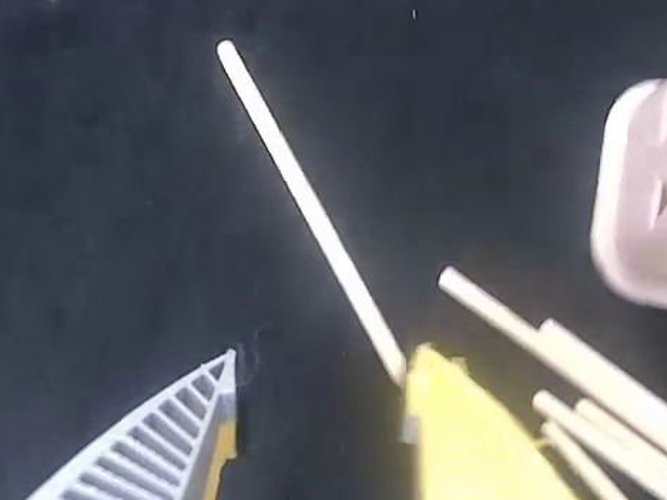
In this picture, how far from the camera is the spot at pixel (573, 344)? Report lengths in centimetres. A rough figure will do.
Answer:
20 cm
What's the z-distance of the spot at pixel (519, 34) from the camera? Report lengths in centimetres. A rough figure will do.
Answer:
22 cm
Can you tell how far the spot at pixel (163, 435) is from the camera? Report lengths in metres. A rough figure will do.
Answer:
0.10 m
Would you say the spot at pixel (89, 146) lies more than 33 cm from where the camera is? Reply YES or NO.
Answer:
NO
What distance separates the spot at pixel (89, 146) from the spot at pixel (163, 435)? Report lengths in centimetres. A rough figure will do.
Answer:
12 cm
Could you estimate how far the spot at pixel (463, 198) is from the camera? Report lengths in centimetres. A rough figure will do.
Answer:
20 cm
